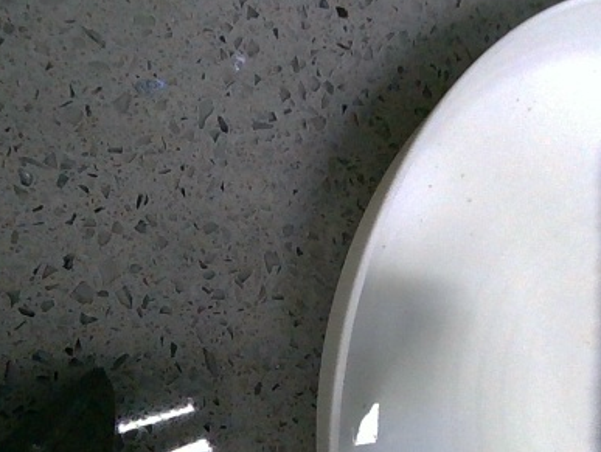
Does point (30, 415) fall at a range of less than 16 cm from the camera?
Yes.

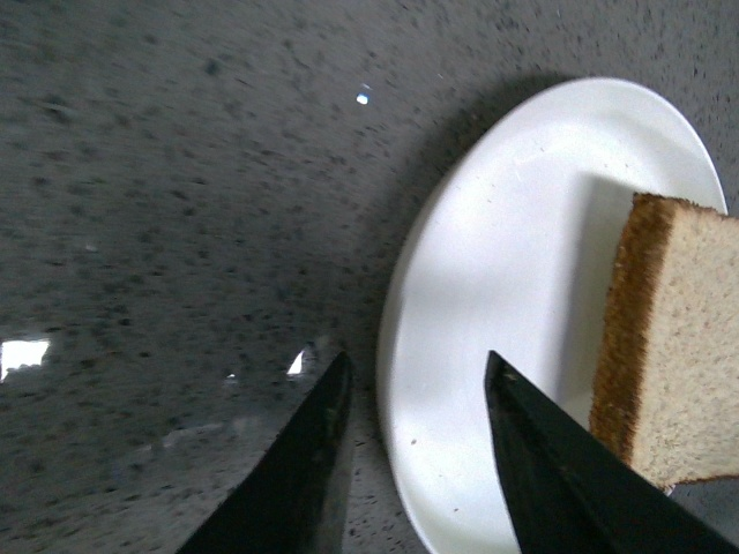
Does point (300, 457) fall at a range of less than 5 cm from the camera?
No.

